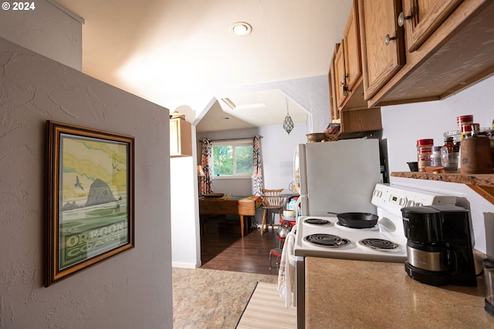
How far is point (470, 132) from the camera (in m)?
0.596
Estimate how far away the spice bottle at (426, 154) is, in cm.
85.7
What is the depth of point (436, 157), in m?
0.773
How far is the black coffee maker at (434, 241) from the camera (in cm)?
75.4
